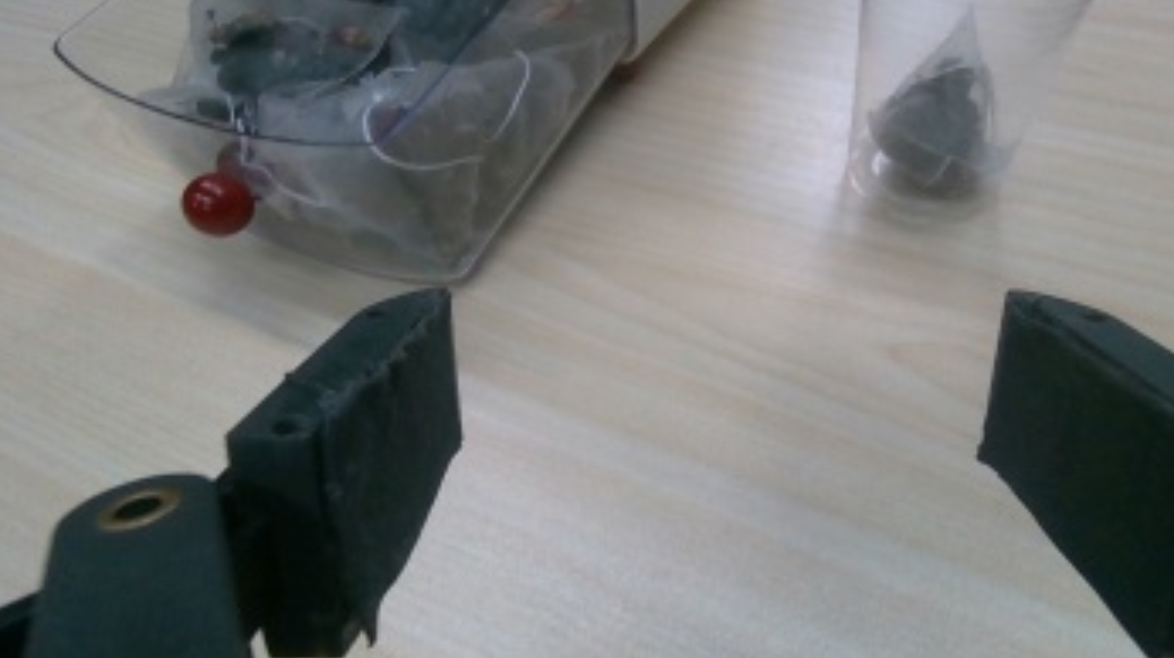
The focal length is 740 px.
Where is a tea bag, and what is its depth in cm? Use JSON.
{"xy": [931, 133], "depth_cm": 20.9}
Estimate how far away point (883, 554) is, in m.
0.162
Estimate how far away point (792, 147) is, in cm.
26.2
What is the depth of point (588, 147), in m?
0.265
